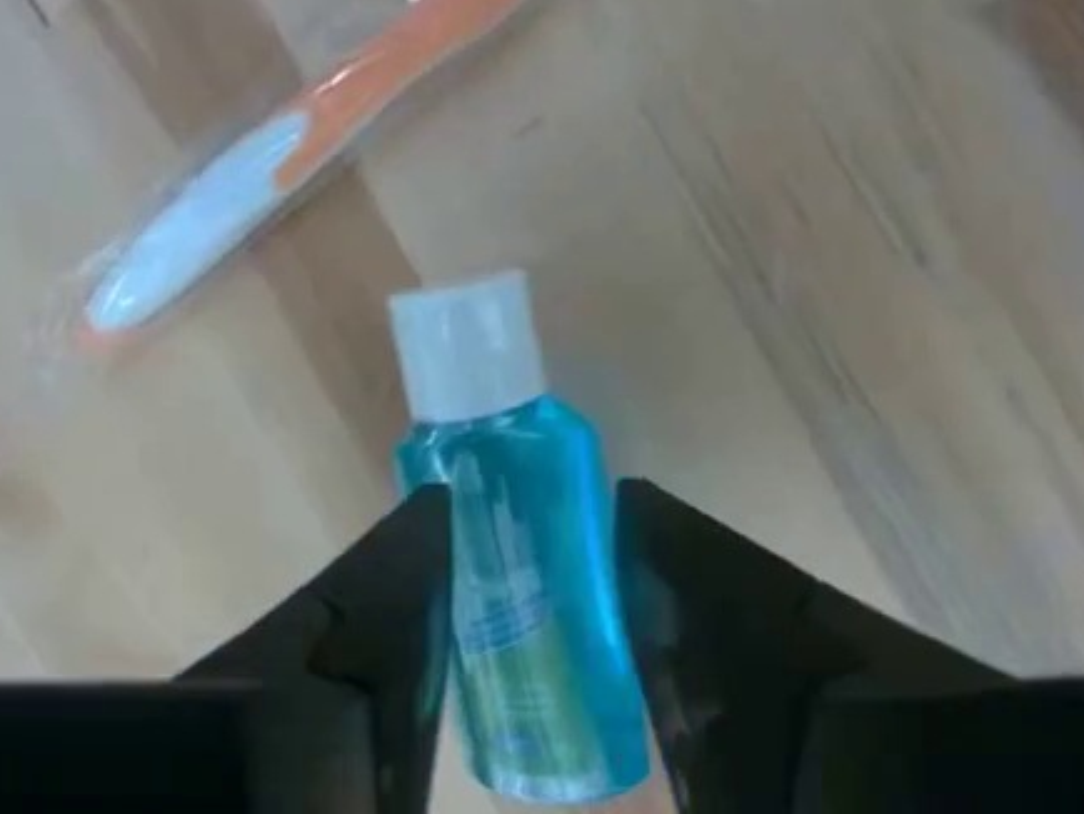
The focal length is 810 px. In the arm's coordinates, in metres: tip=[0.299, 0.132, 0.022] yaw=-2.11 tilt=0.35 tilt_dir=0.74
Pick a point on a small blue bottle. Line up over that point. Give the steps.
Small blue bottle: pixel (510, 575)
Spot straight below the gripper: (562, 481)
Offset right in the image ≈ -0.007 m
Offset up in the image ≈ -0.014 m
Image right, in the arm's axes = (cos(yaw), sin(yaw)) = (cos(-2.11), sin(-2.11)) = (-0.513, -0.858)
Image up, in the arm's axes = (-sin(yaw), cos(yaw)) = (0.858, -0.513)
Move = offset right × image right + offset up × image up = -0.007 × (-0.513, -0.858) + (-0.014) × (0.858, -0.513) = (-0.008, 0.013) m
Goal = tip + move = (0.299, 0.132) + (-0.008, 0.013) = (0.291, 0.145) m
Length of the move = √((-0.008)² + 0.013²) = 0.015 m
Lined up before the move (within 0.02 m)? 0.015 < 0.02, so yes
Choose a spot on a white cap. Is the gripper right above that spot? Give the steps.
White cap: pixel (468, 348)
Spot straight below the gripper: (562, 481)
Offset right in the image ≈ -0.016 m
Offset up in the image ≈ 0.019 m
Image right, in the arm's axes = (cos(yaw), sin(yaw)) = (cos(-2.11), sin(-2.11)) = (-0.513, -0.858)
Image up, in the arm's axes = (-sin(yaw), cos(yaw)) = (0.858, -0.513)
Move = offset right × image right + offset up × image up = -0.016 × (-0.513, -0.858) + 0.019 × (0.858, -0.513) = (0.025, 0.004) m
Goal = tip + move = (0.299, 0.132) + (0.025, 0.004) = (0.324, 0.136) m
Length of the move = √(0.025² + 0.004²) = 0.025 m
Lined up (within 0.02 m)? 0.025 ≥ 0.02, so no
